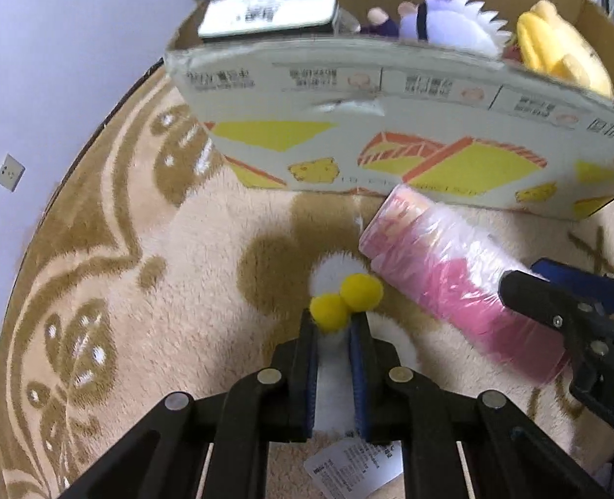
<question>From the camera's viewpoint, is the spot at (373, 44) closer in than the spot at (328, 119)? Answer yes or no.</question>
<answer>Yes</answer>
<question>Find the beige patterned rug and give the pixel.</question>
<answer>(117, 312)</answer>
